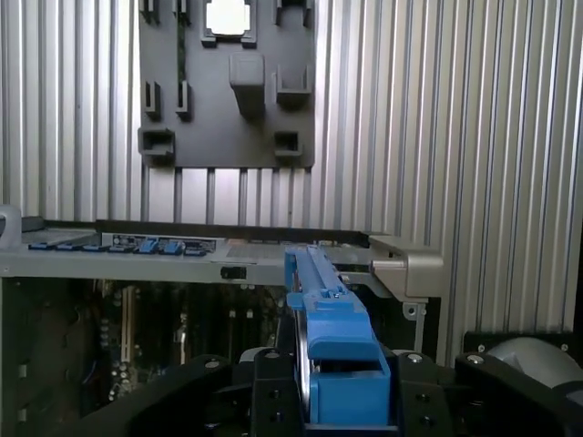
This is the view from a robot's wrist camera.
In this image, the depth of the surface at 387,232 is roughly 0.46m.
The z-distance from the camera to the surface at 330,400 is 0.10m.
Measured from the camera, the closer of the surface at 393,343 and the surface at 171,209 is the surface at 393,343.
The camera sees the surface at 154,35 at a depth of 0.42m.
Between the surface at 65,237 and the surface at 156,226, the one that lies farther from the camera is the surface at 156,226.
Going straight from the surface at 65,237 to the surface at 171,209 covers 0.12m.
